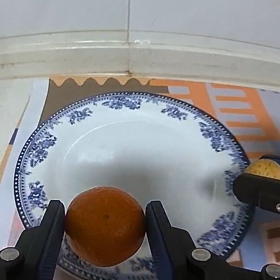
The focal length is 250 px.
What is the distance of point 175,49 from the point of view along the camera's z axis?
33.9cm

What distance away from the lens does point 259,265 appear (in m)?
0.175

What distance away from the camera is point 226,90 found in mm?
343

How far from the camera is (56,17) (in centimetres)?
29.9

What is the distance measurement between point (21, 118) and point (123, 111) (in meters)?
0.122

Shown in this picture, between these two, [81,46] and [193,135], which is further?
[81,46]

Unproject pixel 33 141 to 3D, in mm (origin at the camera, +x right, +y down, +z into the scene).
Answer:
(-104, 1, 232)

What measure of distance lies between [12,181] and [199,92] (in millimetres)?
254

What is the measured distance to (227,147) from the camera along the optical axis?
0.252m

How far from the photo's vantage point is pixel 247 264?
17.6 centimetres

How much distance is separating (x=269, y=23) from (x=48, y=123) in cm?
34.9

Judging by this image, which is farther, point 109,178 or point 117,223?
point 109,178

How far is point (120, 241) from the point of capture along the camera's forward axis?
107 mm

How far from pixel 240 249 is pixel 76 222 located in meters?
0.147

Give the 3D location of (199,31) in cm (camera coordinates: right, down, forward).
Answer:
(9.0, -15.4, 33.5)

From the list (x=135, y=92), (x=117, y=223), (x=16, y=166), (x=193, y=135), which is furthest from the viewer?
(x=135, y=92)

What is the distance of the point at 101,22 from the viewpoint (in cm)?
31.3
